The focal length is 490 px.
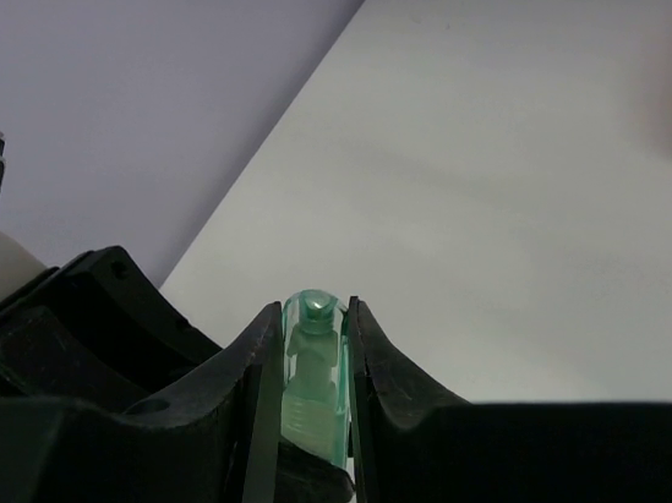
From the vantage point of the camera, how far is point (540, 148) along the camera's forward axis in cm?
39.1

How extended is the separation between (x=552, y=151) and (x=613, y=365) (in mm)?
174

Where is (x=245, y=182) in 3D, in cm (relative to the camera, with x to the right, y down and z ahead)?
(-11.7, -8.9, 62.7)

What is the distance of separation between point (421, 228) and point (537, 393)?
170 mm

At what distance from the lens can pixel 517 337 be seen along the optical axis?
1.105 feet

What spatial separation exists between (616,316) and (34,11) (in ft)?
1.936

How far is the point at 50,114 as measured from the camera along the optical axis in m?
0.529

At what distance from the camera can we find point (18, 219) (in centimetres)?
55.4

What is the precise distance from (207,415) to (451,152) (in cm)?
41.2

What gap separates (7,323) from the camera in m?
0.138

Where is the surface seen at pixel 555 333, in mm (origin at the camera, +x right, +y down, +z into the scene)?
(147, 55, 323)

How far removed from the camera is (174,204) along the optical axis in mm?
655

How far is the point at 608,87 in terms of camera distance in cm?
37.8

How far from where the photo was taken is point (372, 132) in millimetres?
519

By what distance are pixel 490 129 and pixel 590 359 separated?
0.714 feet

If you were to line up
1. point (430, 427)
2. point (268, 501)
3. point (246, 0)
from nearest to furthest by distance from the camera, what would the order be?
point (430, 427) < point (268, 501) < point (246, 0)

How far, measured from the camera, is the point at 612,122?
0.364 meters

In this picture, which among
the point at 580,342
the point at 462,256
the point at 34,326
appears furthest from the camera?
the point at 462,256

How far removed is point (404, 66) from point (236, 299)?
1.043 ft

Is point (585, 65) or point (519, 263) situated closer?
point (519, 263)

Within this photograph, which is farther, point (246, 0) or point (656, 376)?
point (246, 0)

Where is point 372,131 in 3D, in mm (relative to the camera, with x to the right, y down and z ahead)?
(39, -129, 520)

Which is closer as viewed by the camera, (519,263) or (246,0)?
(519,263)
